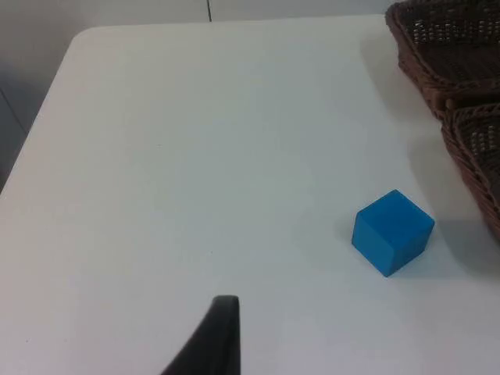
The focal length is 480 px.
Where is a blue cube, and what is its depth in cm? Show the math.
Location: (393, 230)
Opposite edges: (365, 257), (415, 206)
Apparent size = sqrt((415 - 365)**2 + (257 - 206)**2) = 71 px
Real size ~ 6.6 cm
Depth = focal length * real size / apparent size = 480 * 6.6 / 71 = 44.6 cm
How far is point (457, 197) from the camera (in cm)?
50.2
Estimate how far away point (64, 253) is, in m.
0.479
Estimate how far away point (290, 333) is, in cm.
41.3
